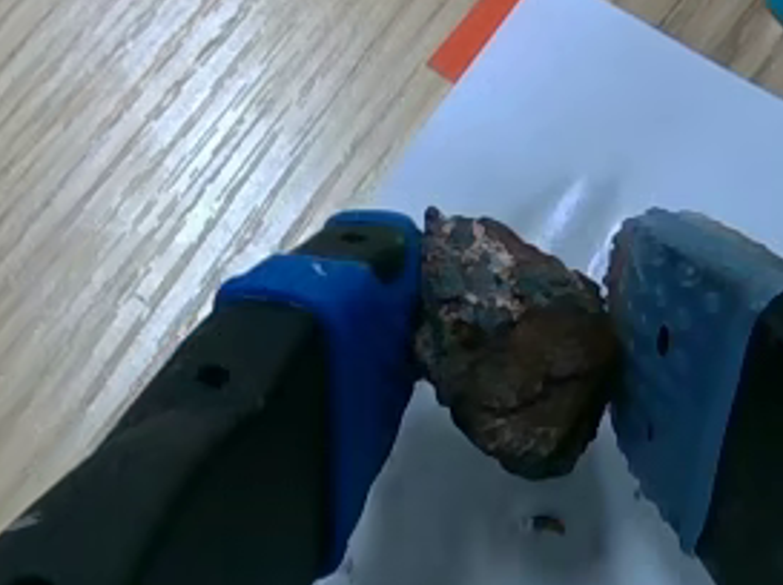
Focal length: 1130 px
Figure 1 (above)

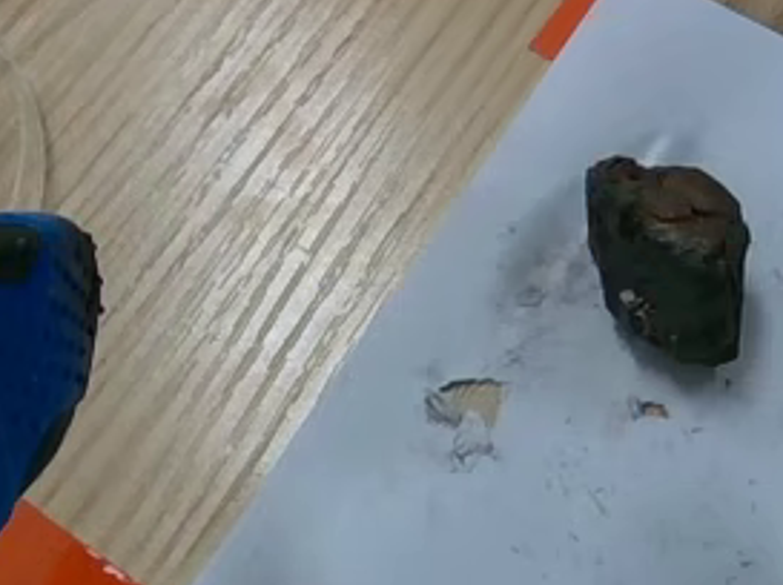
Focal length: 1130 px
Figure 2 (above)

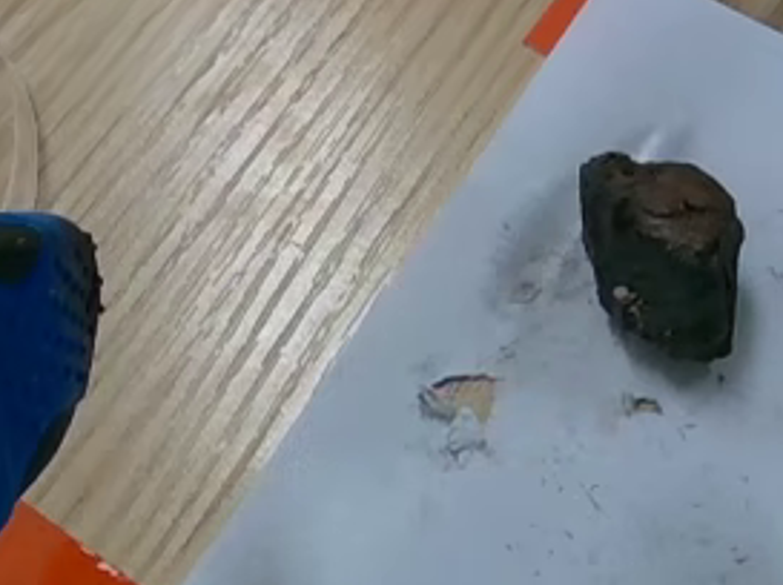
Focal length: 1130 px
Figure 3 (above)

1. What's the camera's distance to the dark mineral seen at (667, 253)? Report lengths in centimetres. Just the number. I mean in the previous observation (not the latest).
13.4
